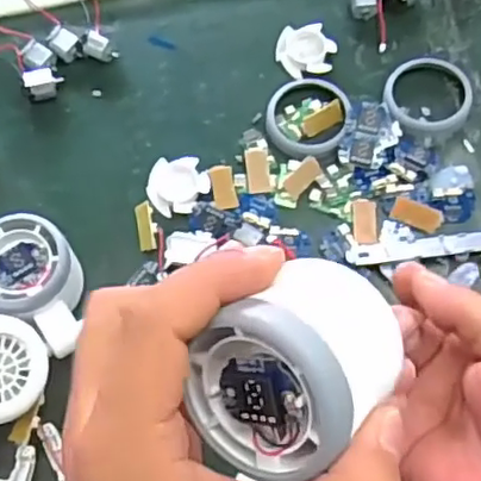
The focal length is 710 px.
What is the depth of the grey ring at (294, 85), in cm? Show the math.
Edge pixels: (265, 117), (350, 117)
Physical span ≈ 5.9 cm
Span in the image = 350 - 265 = 85 px
Distance from the camera = focal length · physical span / span in the image = 710 · 5.9 / 85 = 49.3 cm
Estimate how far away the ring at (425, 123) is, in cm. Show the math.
Edge pixels: (382, 96), (473, 96)
Physical span ≈ 6.3 cm
Span in the image = 473 - 382 = 91 px
Distance from the camera = focal length · physical span / span in the image = 710 · 6.3 / 91 = 49.2 cm
